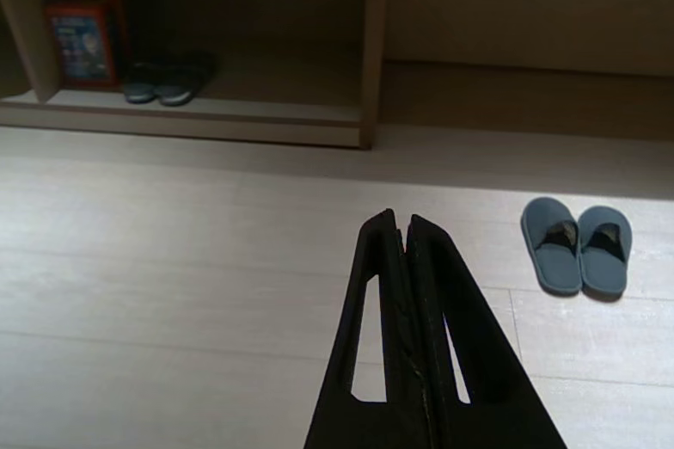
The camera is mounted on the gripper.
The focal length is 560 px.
From the image, the width of the slipper @ 550,230 is estimated at 0.097 metres.
As far as I can tell, the slipper @ 550,230 is 1.113 metres from the camera.
